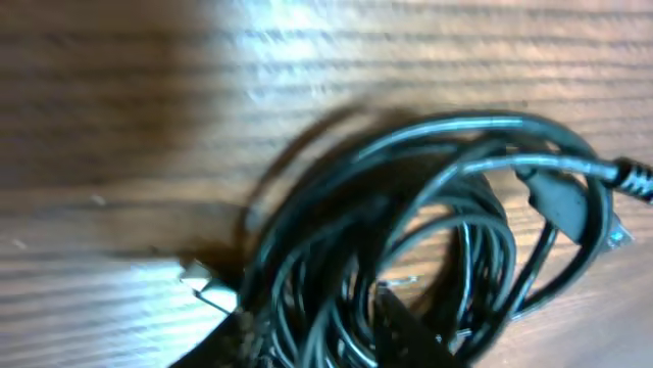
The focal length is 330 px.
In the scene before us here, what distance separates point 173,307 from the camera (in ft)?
0.323

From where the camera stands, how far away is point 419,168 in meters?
0.106

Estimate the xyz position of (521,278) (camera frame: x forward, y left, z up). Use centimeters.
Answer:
(13.1, -7.7, -3.7)

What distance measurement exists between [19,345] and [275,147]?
0.084 meters

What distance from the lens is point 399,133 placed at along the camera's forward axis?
3.98 inches

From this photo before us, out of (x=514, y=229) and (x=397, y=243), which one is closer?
(x=397, y=243)

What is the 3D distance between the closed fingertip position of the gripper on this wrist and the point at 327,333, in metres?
0.018

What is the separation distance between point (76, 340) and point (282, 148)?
0.078 meters

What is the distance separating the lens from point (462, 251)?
13.1cm

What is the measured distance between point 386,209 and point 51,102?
0.085 metres

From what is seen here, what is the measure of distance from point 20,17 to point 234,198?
56 mm

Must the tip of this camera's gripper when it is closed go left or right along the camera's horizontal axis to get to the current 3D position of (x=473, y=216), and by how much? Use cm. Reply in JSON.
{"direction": "right", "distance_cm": 5.2}

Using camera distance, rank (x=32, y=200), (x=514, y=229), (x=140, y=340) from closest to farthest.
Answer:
(x=32, y=200) < (x=140, y=340) < (x=514, y=229)

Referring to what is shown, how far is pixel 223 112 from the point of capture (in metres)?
0.083

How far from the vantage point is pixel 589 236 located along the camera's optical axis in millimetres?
117

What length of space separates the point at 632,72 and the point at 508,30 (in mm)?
78

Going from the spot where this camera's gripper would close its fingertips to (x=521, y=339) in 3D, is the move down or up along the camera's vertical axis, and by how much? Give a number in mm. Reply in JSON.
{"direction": "down", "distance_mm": 62}

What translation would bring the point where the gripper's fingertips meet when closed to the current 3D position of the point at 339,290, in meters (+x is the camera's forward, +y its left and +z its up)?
(0.006, -0.004, 0.001)

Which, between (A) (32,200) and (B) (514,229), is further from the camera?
(B) (514,229)

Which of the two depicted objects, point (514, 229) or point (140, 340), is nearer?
point (140, 340)

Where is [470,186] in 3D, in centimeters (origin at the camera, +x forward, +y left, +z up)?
(11.5, -5.0, -0.1)

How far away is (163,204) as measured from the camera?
0.086 m

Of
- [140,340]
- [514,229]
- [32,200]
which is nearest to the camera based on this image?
[32,200]

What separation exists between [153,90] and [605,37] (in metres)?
0.158

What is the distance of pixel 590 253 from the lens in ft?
0.390

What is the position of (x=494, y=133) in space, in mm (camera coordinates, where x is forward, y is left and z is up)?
(110, -55, 17)

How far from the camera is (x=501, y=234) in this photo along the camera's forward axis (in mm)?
124
